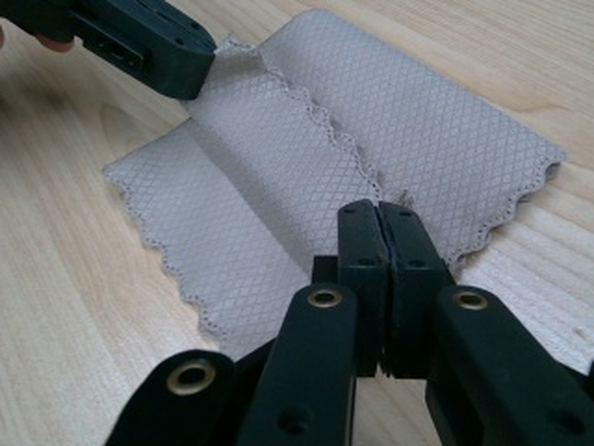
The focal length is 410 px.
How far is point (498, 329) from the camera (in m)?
0.062
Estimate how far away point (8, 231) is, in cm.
15.8
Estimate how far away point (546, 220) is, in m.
0.130
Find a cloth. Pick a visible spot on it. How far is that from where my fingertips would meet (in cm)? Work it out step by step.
Where the fingertips would meet: pixel (372, 246), depth ≈ 11.2 cm
Cloth: pixel (329, 125), depth ≈ 14.1 cm
Forward = object depth - fingertip depth = 14.1 - 11.2 = 2.9 cm
Right of the fingertips ≈ -1.3 cm
Down from the fingertips ≈ -4.0 cm
Distance = √(forward² + right² + down²) = √(2.9² + (-1.3)² + (-4.0)²) = 5.1 cm
